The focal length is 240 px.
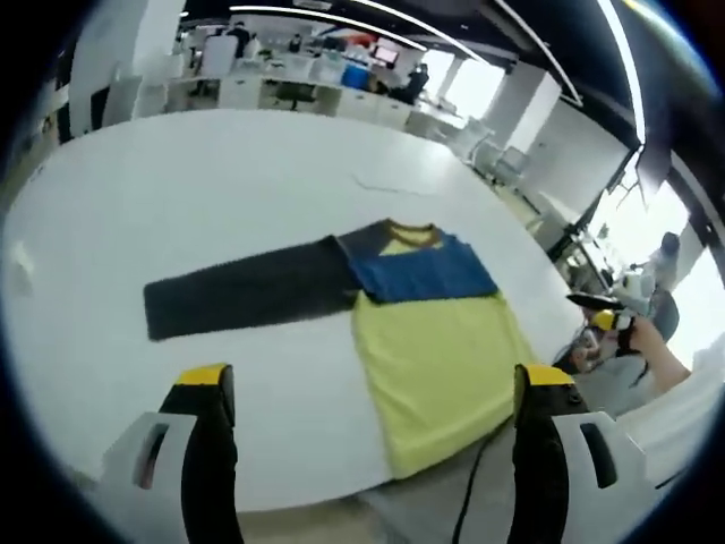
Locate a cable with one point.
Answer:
(476, 465)

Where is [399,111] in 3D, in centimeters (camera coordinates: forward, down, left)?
(220.7, -165.3, -28.6)

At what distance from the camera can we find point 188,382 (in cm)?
6.7

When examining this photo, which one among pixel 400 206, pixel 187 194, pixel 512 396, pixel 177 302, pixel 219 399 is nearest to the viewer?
pixel 219 399

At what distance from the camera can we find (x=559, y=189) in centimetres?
354.6

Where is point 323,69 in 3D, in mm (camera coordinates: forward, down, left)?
(1728, -1895, 479)

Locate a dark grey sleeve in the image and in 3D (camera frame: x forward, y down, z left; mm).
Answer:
(244, 297), at (284, 43, 170)

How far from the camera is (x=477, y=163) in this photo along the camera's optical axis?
3.261 m

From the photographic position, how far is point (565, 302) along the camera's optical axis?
61.1cm

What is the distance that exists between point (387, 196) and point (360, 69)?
7.103 ft

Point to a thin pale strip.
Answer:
(386, 189)

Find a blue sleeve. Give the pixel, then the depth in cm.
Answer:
[425, 275], 43.4 cm

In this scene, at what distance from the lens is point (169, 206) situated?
0.324 meters

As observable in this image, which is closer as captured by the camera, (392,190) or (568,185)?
(392,190)

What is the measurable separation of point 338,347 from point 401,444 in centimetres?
14.9

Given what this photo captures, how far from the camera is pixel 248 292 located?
29.1 centimetres

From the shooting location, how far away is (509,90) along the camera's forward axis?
304.1 cm

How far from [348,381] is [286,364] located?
0.253 feet

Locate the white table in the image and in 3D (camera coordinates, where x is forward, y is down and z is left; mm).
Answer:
[170,204], at (328, -116, 388)

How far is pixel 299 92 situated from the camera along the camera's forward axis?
2.490 meters

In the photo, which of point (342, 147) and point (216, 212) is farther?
point (342, 147)

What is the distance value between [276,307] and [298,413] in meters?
0.138
